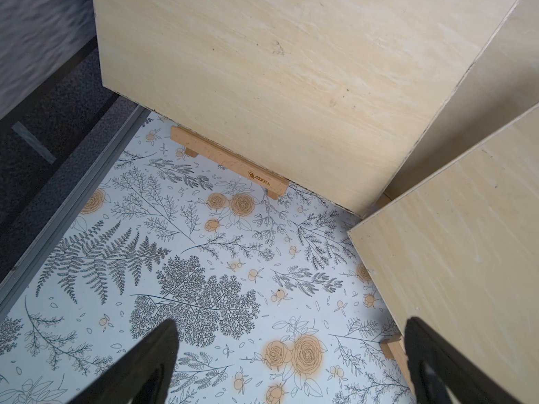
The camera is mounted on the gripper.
how far in front of the tool tip is the wooden easel strip near column 231, row 160, along the approach
Report lengths in centimeters. Number only.

26.7

What's the camera depth reading for the plywood board near column 488, row 254 (centimeters)? Number only.

22.5

distance left right from fingers to the wooden easel strip near column 231, row 160 (centimeters)?

left 8.4

